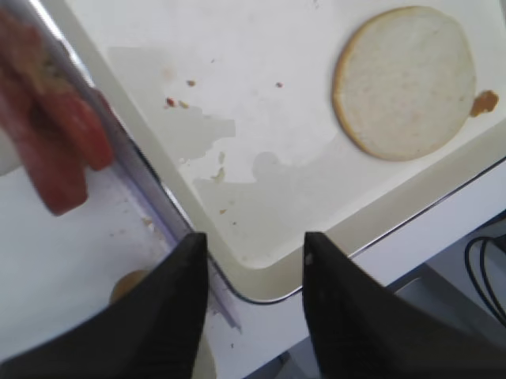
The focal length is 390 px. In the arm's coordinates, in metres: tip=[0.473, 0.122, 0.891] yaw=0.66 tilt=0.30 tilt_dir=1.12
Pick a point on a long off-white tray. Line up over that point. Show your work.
Long off-white tray: at (276, 197)
Spot straight below the gripper: (203, 174)
Error right in the image ≈ 0.046 m
Error up in the image ≈ -0.018 m
Image right, in the arm's axes = (cos(yaw), sin(yaw)) = (cos(0.66), sin(0.66)) = (0.790, 0.613)
Image up, in the arm's axes = (-sin(yaw), cos(yaw)) = (-0.613, 0.790)
Move = error right × image right + error up × image up = 0.046 × (0.790, 0.613) + (-0.018) × (-0.613, 0.790) = (0.047, 0.014) m
Target = tip + move = (0.473, 0.122) + (0.047, 0.014) = (0.520, 0.136) m
Distance to move = √(0.047² + 0.014²) = 0.049 m
Lined up already (within 0.02 m)? 0.049 ≥ 0.02, so no
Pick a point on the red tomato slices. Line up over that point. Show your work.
Red tomato slices: at (54, 150)
Spot straight below the gripper: (203, 174)
Error right in the image ≈ -0.066 m
Error up in the image ≈ 0.027 m
Image right, in the arm's axes = (cos(yaw), sin(yaw)) = (cos(0.66), sin(0.66)) = (0.790, 0.613)
Image up, in the arm's axes = (-sin(yaw), cos(yaw)) = (-0.613, 0.790)
Move = error right × image right + error up × image up = -0.066 × (0.790, 0.613) + 0.027 × (-0.613, 0.790) = (-0.069, -0.019) m
Target = tip + move = (0.473, 0.122) + (-0.069, -0.019) = (0.404, 0.103) m
Distance to move = √((-0.069)² + (-0.019)²) = 0.072 m
Lined up already (within 0.02 m)? 0.072 ≥ 0.02, so no
